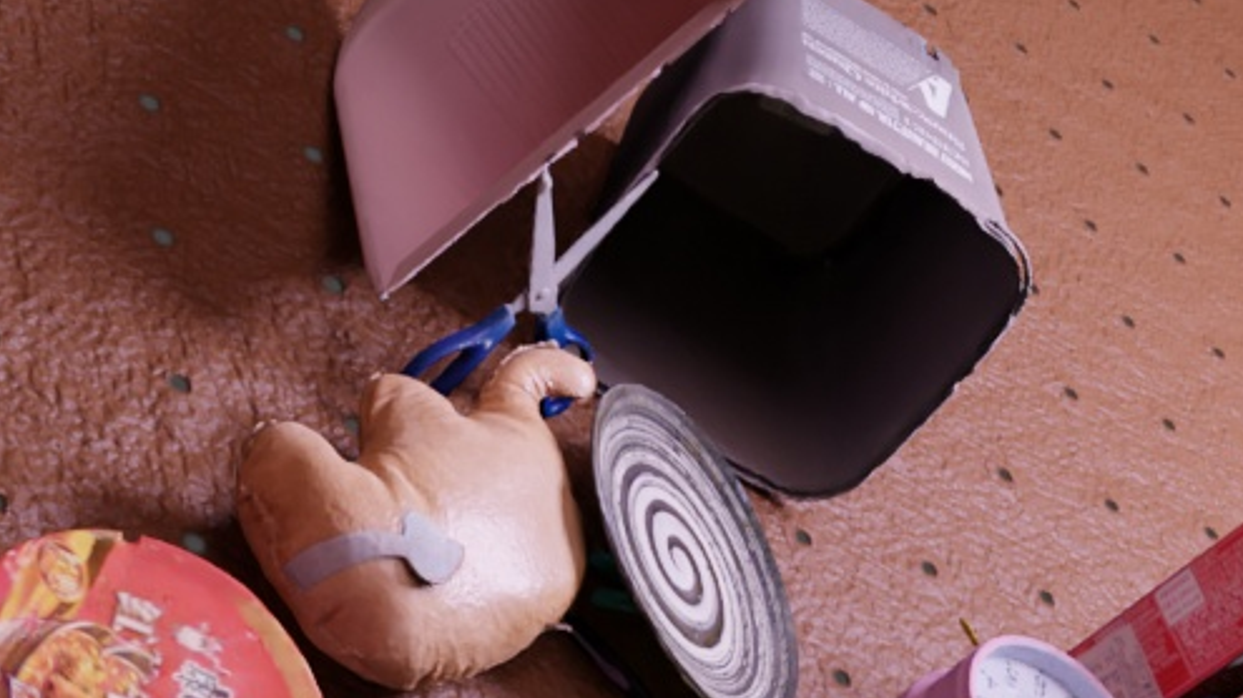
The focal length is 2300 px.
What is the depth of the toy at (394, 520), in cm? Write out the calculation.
Edges: (235, 513), (581, 513)
Real size ≈ 15.3 cm
Apparent size = 581 - 235 = 346 px
Distance from the camera = focal length * real size / apparent size = 2300 * 15.3 / 346 = 101.7 cm
